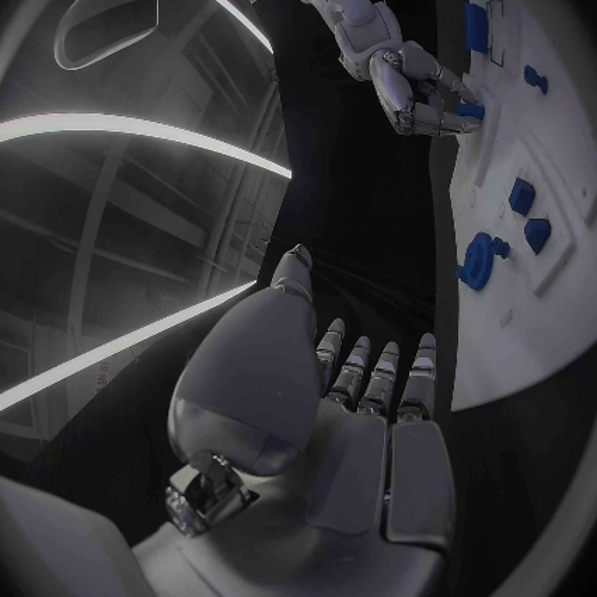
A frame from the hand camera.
In terms of distance to the camera, which is greater: the point at 167,306 or the point at 391,273? point at 167,306
Say whether the point at 174,258 sits closer to the lens than the point at 313,104 does. no
When you look at this photo, can you tell me which of the two, the point at 118,234 or the point at 285,95, is positioned farther away from the camera that took it? point at 118,234
